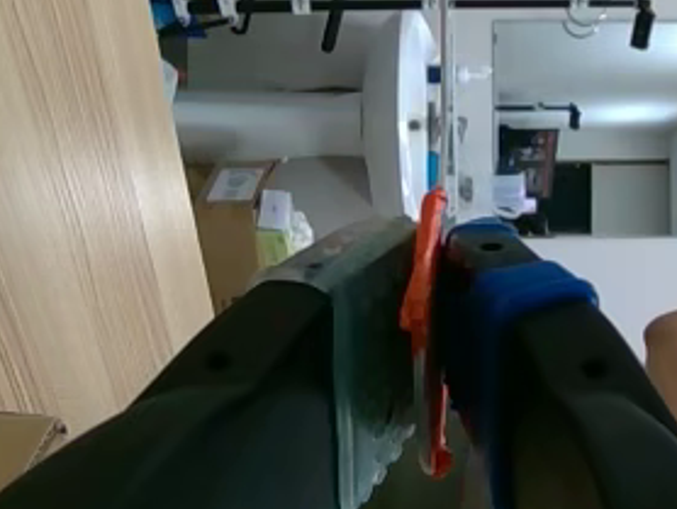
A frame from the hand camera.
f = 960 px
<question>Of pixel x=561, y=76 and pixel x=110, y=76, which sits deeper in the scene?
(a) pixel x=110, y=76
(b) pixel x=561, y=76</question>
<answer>b</answer>
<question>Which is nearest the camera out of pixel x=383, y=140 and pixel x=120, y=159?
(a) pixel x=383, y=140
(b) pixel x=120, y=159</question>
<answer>b</answer>
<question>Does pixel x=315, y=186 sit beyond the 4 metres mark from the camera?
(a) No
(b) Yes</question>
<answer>a</answer>
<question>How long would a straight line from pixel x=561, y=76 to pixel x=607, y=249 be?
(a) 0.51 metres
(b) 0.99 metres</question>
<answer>a</answer>
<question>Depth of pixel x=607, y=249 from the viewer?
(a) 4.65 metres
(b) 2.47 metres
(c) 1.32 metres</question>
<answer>b</answer>
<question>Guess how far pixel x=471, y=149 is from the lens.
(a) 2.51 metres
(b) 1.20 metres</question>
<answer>a</answer>
